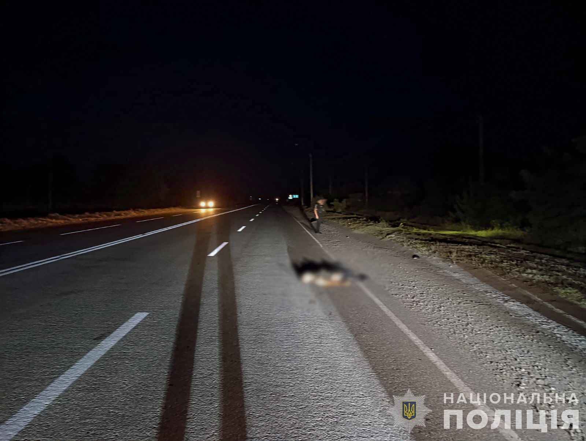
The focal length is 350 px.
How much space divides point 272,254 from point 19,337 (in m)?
7.27

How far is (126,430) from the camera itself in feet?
8.68

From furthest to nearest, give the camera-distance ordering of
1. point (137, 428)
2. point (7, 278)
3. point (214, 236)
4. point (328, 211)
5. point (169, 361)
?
point (328, 211), point (214, 236), point (7, 278), point (169, 361), point (137, 428)

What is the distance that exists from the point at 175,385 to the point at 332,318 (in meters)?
2.53

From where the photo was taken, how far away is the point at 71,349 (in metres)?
3.98

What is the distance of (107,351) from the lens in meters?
3.94

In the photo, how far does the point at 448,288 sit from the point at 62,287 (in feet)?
24.7

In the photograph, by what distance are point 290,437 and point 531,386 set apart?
2.47m

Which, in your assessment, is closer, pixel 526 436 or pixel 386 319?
pixel 526 436

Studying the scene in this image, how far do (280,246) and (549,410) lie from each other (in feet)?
33.1

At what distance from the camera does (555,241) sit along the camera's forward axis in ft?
45.5

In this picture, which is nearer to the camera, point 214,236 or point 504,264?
point 504,264

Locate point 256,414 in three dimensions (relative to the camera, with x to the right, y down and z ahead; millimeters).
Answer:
(-293, 1557, 2846)

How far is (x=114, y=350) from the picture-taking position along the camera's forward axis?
3.95 meters

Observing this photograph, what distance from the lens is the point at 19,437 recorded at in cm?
256

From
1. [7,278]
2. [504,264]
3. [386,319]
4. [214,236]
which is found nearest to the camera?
[386,319]

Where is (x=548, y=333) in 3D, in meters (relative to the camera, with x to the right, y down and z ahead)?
(3.49, 1.54, 4.84)

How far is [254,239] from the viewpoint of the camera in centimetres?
1453

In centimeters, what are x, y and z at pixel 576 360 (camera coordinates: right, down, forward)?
(320, 158, 400)

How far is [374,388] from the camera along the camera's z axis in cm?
325

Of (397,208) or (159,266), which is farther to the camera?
(397,208)

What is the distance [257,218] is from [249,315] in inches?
939

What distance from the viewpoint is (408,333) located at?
4.67 meters
